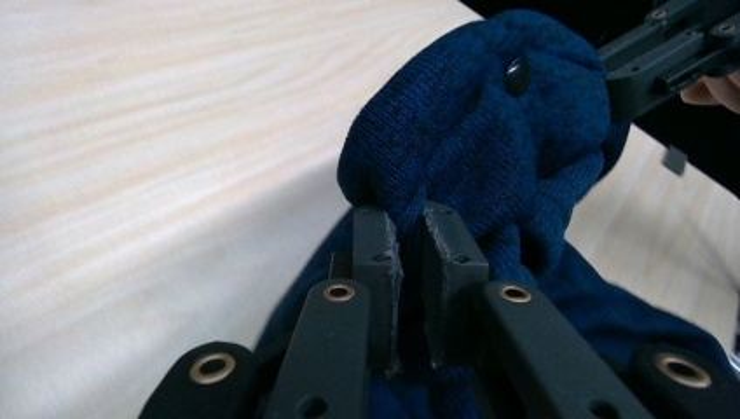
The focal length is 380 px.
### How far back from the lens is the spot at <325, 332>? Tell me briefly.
Around 2.4 in.

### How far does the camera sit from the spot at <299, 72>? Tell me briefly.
Around 11.8 in.

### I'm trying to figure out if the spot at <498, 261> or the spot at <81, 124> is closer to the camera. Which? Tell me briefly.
That's the spot at <498, 261>.

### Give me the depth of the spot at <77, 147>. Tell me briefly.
The camera is 8.1 in from the spot at <77, 147>.

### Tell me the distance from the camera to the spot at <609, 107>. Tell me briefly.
Roughly 6.5 in from the viewpoint.

